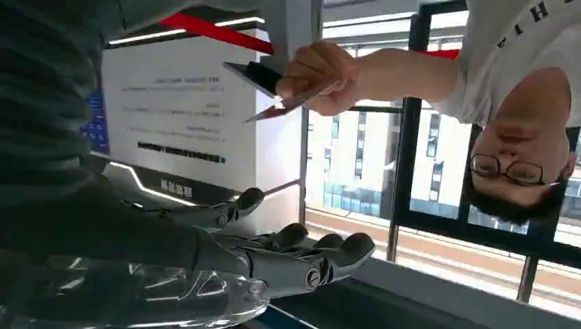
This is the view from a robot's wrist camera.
[request] camera to the surface at (556, 242) distance pls
[reply] 2.98 m
[request] Which is further into the scene, the surface at (436, 207) or the surface at (155, 193)?
[reply] The surface at (155, 193)
[request] What's the distance from my viewpoint to the surface at (412, 113)?
[reply] 3.42 m
[request] Give me the depth of the surface at (418, 172).
[reply] 3.67 m
[request] Measure how much further back the surface at (164, 88) is relative to the surface at (249, 178).
[reply] 0.55 m
